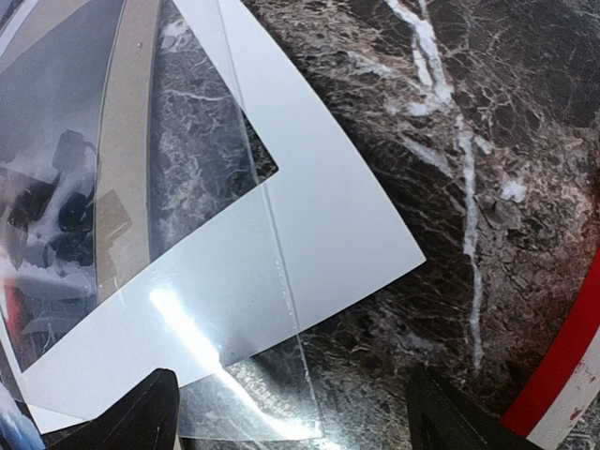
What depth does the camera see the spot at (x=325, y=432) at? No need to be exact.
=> 4 in
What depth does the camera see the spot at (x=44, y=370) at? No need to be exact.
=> 6 in
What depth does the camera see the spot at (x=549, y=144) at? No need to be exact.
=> 3 in
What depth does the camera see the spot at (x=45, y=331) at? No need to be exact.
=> 6 in
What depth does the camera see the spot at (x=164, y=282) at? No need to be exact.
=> 5 in
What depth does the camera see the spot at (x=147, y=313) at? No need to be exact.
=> 5 in
